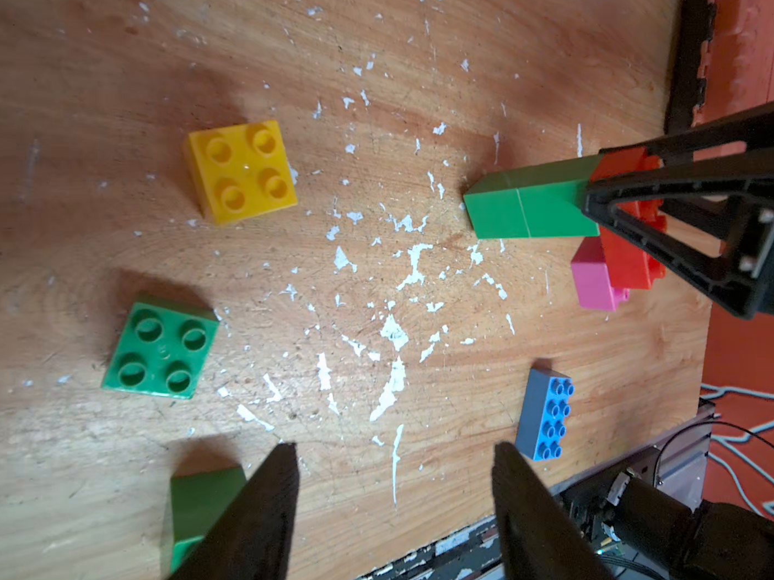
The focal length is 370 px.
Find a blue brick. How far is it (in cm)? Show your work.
Position in the image: (549, 389)
Opposite edges: (521, 411), (564, 420)
Apparent size = √((564 − 521)² + (420 − 411)²) = 44 px
Physical size ≈ 3.4 cm
Distance from the camera = focal length × physical size / apparent size = 370 × 3.4 / 44 = 28.6 cm
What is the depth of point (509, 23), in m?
0.26
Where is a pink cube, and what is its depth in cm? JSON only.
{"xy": [597, 297], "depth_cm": 21.8}
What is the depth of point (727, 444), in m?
0.57
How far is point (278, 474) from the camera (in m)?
0.08
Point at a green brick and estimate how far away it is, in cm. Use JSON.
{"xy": [167, 334], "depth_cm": 14.5}
